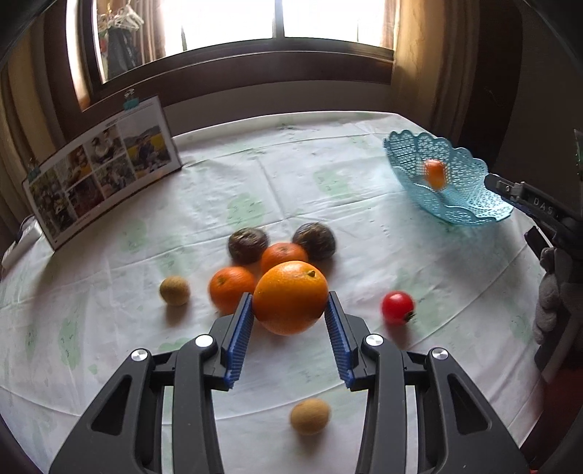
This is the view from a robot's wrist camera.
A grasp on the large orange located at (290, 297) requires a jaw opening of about thirty-nine millimetres.
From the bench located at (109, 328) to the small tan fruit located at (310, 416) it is two hundred two millimetres.
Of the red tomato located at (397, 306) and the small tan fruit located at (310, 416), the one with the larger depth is the red tomato.
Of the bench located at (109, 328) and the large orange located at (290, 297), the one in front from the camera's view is the large orange.
